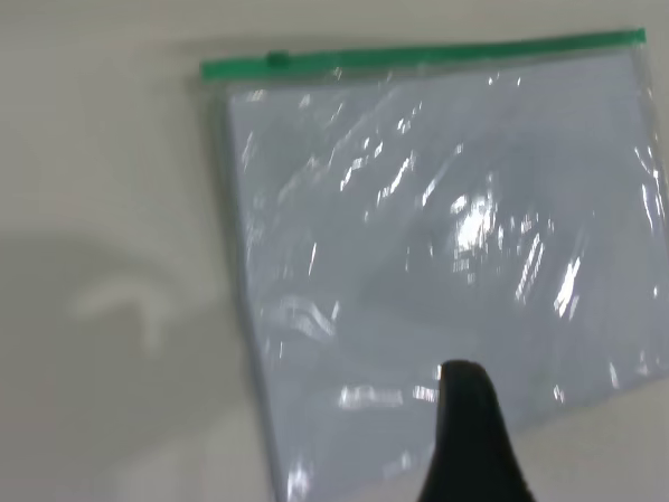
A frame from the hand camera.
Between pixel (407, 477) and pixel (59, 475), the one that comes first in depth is pixel (59, 475).
